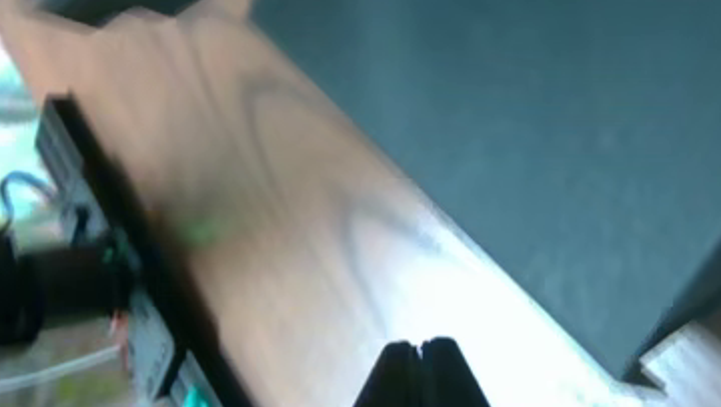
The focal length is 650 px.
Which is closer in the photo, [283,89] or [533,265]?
[533,265]

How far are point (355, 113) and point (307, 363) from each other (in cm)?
21.9

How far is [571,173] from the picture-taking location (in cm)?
16.5

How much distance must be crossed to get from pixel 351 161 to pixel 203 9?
17.9cm

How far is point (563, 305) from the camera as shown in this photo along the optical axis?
172 mm

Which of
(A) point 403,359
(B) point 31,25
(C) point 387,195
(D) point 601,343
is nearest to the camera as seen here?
(A) point 403,359

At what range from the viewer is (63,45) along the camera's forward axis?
63.1 centimetres

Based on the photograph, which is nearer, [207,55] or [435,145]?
[435,145]

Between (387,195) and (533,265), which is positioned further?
(387,195)

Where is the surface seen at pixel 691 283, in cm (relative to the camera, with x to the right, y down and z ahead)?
(7.7, 1.9, 14.7)

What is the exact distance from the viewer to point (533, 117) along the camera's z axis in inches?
6.75

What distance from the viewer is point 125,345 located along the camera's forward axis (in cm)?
50.8

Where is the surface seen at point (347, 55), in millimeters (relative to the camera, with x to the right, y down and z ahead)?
(-4, -52, 224)

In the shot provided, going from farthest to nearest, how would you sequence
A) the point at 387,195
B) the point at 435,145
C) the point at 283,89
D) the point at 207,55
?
the point at 207,55 → the point at 283,89 → the point at 387,195 → the point at 435,145

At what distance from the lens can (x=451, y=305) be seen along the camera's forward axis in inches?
12.38

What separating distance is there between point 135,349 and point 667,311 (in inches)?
16.88

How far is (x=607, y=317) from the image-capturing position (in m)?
0.163

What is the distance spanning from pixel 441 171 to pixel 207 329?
0.328 metres

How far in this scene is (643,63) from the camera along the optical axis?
147 mm

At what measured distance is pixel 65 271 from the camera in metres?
0.478

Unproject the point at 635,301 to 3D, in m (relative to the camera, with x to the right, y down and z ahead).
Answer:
(0.068, 0.024, 0.157)

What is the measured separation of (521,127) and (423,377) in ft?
0.355

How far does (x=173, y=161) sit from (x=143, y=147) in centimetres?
4.9
